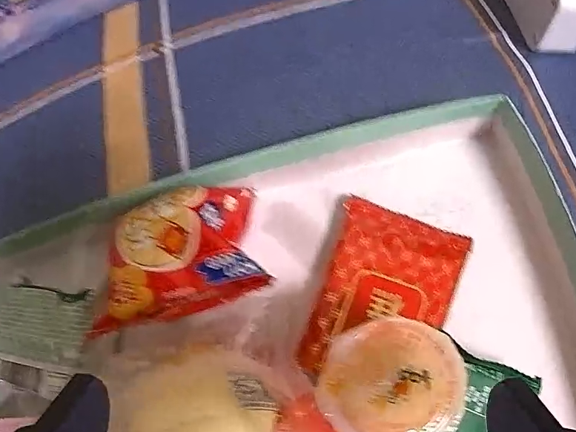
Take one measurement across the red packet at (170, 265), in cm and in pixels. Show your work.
Physical span ≈ 4.7 cm
Edges: (156, 198), (182, 316)
Span in pixels = √((182 - 156)² + (316 - 198)²) = 121 px
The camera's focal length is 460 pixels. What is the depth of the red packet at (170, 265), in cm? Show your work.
Depth = focal length · physical span / span in pixels = 460 · 4.7 / 121 = 17.9 cm
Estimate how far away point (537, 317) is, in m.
0.19
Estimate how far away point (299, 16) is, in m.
0.26
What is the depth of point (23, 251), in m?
0.21
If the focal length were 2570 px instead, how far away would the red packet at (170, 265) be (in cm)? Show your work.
Depth = focal length · physical span / span in pixels = 2570 · 4.7 / 121 = 99.8 cm
